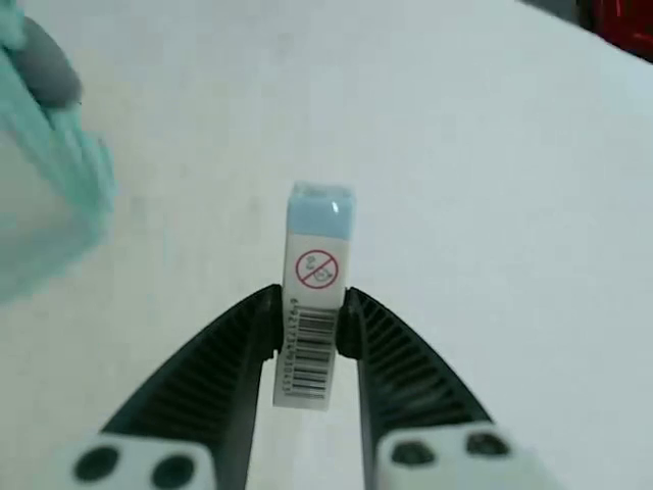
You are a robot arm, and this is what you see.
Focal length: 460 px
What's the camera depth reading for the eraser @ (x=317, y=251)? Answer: 12.9 centimetres
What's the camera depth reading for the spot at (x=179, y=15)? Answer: 31.8 centimetres
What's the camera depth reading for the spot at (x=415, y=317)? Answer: 33.5 centimetres
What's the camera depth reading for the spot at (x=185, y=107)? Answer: 30.9 centimetres
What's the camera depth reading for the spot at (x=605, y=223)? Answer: 41.3 centimetres
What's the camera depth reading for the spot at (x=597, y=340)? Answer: 38.8 centimetres
